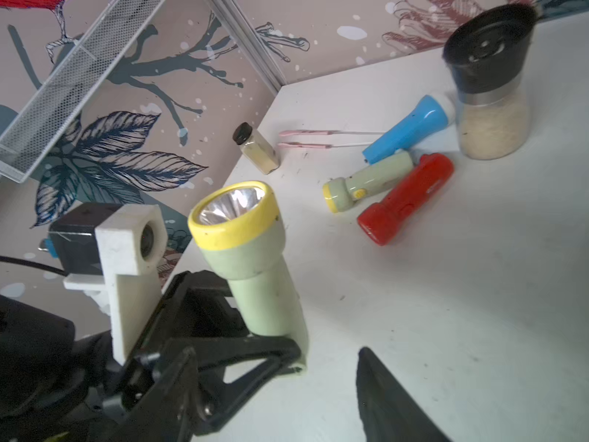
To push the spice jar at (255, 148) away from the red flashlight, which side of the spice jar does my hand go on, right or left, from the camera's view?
right

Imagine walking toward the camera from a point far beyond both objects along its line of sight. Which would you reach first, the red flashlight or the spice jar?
the spice jar

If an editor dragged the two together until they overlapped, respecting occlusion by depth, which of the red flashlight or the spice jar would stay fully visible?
the red flashlight

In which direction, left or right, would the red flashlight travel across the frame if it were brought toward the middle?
left

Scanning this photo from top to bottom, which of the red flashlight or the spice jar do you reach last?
the red flashlight

